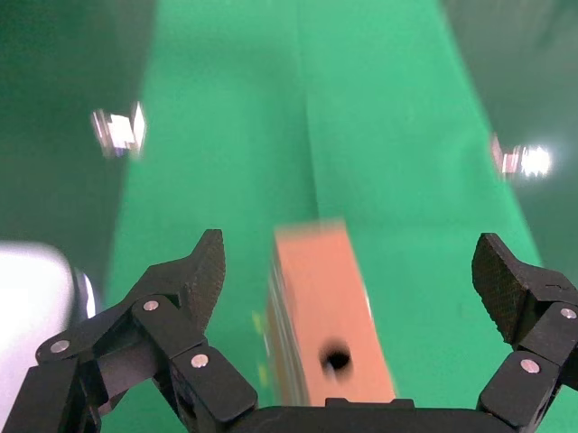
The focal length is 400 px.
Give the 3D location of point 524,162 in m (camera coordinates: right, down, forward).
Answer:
(0.368, -0.085, 0.583)

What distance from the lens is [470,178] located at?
21.94 inches

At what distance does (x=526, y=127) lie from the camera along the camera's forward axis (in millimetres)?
620

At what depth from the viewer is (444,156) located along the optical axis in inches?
22.66

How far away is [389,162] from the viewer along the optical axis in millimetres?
566

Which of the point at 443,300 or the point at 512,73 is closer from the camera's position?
the point at 443,300

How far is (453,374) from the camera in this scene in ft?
1.405

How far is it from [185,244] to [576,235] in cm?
54.7

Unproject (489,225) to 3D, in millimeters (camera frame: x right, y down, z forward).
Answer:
(278, 12, 523)

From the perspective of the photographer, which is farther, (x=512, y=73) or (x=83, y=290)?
(x=512, y=73)

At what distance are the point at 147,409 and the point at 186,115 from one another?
0.405 metres

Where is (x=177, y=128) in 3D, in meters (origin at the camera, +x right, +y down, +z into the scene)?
(-0.162, -0.129, 0.598)

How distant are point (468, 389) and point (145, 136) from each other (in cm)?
54.0

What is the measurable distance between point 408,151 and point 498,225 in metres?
0.167

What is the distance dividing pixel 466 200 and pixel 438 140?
0.112 meters

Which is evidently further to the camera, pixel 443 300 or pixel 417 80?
pixel 417 80

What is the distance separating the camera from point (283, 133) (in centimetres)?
59.6

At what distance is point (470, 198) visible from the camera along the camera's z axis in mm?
540

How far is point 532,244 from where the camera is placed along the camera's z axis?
1.693 ft

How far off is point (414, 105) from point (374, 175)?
0.165 metres

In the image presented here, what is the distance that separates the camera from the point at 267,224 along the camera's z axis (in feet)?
1.699
